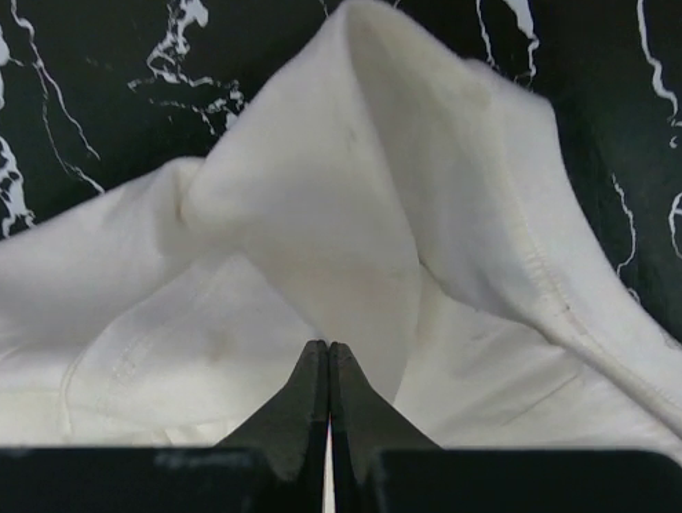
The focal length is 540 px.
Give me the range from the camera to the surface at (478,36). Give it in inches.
Roughly 8.2 in

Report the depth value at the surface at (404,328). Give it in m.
Roughly 0.218 m

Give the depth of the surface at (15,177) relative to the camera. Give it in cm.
Roughly 25.8 cm

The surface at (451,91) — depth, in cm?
Roughly 20.2 cm

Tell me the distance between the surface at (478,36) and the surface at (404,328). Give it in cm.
Roughly 11.6 cm

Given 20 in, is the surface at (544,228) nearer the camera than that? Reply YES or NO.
YES

